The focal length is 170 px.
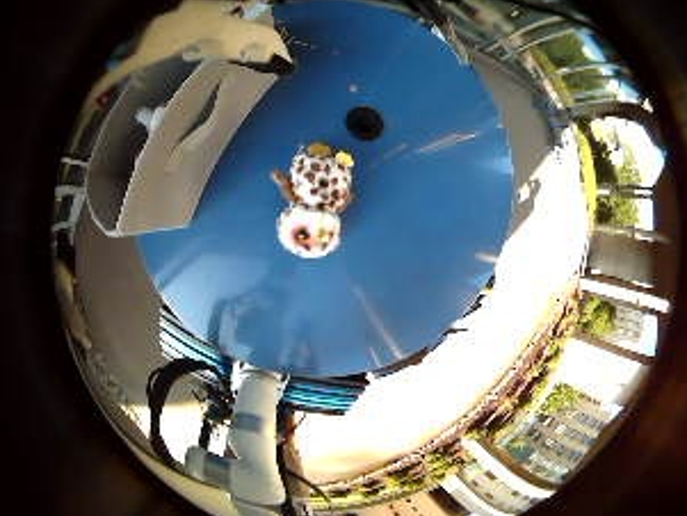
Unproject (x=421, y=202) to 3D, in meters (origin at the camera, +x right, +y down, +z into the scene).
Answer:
(0.156, -0.110, 0.312)

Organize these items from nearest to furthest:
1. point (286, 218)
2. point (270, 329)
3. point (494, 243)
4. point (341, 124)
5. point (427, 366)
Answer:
point (286, 218), point (341, 124), point (270, 329), point (494, 243), point (427, 366)

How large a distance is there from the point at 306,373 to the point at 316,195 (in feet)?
1.212

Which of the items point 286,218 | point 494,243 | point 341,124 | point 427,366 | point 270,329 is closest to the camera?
point 286,218

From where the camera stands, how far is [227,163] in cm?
22.9

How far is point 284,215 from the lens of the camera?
217 mm

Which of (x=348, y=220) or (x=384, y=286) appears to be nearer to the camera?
(x=348, y=220)

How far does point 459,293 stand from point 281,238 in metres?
0.439

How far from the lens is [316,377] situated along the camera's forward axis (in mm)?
407

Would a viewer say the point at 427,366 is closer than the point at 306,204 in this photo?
No

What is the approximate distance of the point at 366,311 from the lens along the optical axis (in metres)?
0.340

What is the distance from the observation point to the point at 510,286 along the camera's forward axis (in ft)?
5.930

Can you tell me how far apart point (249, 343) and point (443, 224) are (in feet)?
1.562

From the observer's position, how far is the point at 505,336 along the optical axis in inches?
76.37

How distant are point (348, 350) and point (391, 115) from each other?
1.622ft

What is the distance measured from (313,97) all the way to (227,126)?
16.0 centimetres

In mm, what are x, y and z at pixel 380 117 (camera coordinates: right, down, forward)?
(63, -262, 252)

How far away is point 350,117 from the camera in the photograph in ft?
0.805

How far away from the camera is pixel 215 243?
25.6 centimetres

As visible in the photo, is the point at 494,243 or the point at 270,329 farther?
the point at 494,243

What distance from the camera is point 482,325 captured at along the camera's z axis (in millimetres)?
1794

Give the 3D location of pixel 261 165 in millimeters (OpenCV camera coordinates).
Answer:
(-138, -145, 242)

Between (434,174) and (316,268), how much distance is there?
307 millimetres
